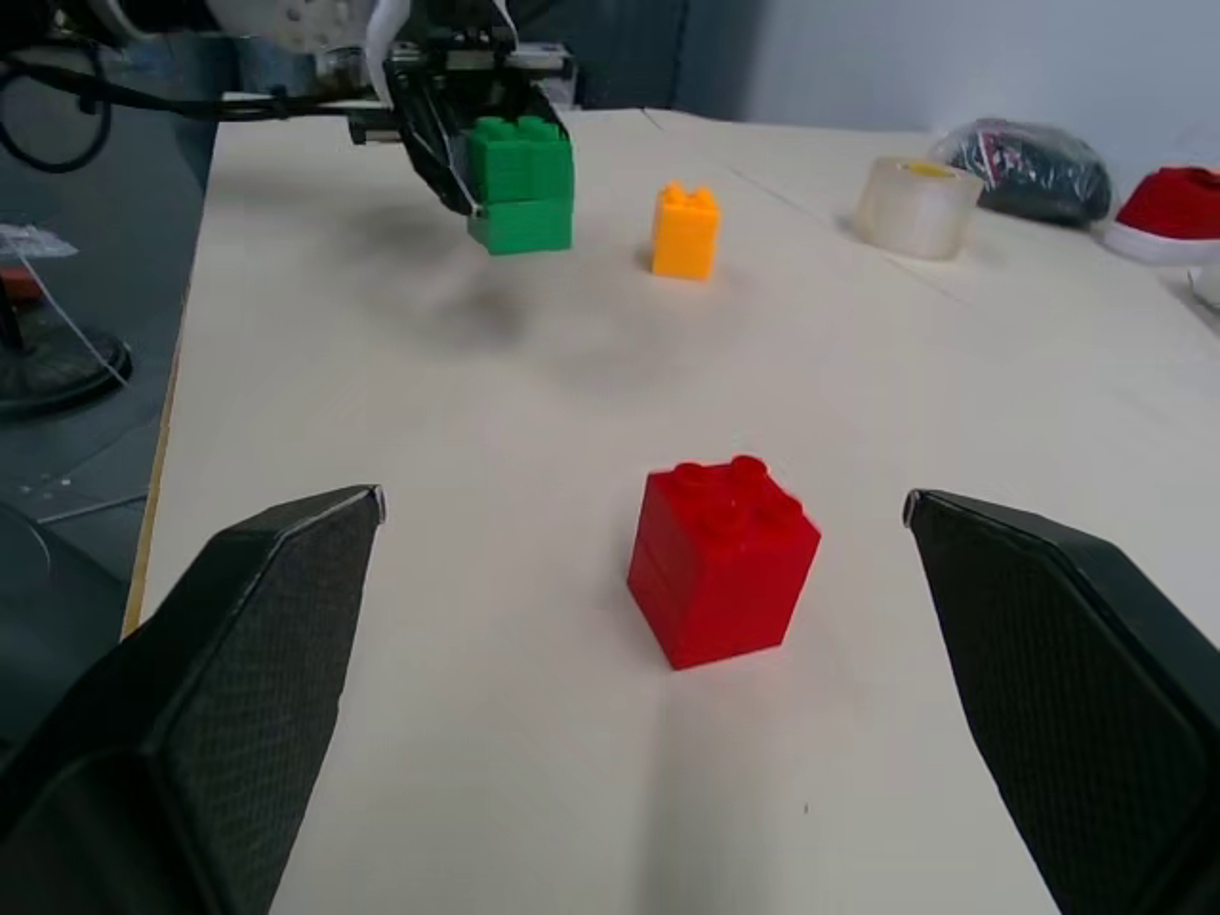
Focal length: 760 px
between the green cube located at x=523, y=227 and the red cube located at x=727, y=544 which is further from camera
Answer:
The green cube
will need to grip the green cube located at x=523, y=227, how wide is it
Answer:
Approx. 0.018m
